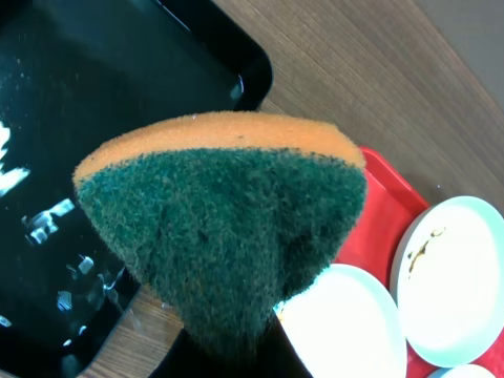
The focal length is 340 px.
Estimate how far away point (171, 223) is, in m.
0.062
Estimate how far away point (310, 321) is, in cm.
30.9
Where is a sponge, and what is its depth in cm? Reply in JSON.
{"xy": [221, 193], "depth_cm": 5.9}
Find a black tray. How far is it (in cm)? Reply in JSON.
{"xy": [104, 66], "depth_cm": 25.2}
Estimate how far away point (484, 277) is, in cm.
40.1
